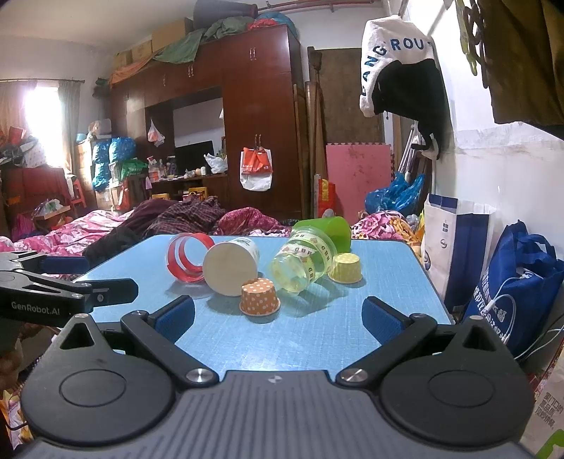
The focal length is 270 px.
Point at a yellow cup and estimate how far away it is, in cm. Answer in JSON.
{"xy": [345, 268], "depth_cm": 34.5}
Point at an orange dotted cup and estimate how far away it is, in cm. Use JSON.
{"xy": [258, 297], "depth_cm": 28.9}
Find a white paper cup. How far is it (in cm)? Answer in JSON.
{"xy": [230, 268], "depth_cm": 32.4}
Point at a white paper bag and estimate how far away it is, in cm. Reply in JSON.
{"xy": [454, 240], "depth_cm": 64.3}
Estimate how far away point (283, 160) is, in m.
2.378
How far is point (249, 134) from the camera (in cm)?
237.5
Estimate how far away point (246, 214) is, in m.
1.400
